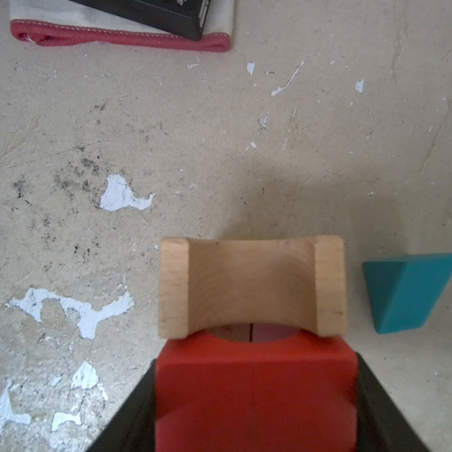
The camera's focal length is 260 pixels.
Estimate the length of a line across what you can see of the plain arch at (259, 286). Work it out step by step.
Actual size: about 5.8 cm
Opposite edges: (159, 288), (346, 285)
Size in the image = sqrt((346 - 159)^2 + (288 - 285)^2) = 187 px
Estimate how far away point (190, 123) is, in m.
0.164
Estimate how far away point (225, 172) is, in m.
0.162
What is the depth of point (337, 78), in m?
0.171
